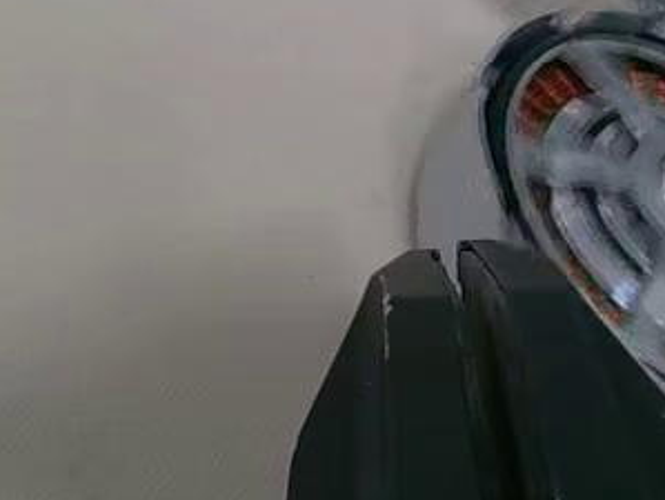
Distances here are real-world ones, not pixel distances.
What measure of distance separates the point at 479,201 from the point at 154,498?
0.067 metres

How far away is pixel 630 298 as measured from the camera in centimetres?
13.8

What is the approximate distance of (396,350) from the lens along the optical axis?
7.4cm

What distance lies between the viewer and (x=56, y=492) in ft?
0.356

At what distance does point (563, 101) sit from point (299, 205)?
49mm

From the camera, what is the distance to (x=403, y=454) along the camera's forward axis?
0.066 meters

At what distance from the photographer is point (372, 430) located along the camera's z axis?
0.224ft

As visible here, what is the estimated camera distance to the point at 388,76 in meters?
0.169

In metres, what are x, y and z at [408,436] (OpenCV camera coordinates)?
(0.006, 0.014, 0.067)

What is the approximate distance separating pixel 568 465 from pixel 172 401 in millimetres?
66

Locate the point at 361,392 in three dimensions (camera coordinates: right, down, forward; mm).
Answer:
(2, 11, 72)

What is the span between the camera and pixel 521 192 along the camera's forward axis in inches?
5.51

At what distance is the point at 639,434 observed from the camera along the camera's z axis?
0.067 meters

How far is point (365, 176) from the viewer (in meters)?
0.156

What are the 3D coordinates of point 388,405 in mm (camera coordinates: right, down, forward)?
(4, 12, 70)

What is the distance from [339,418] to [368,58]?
110 millimetres
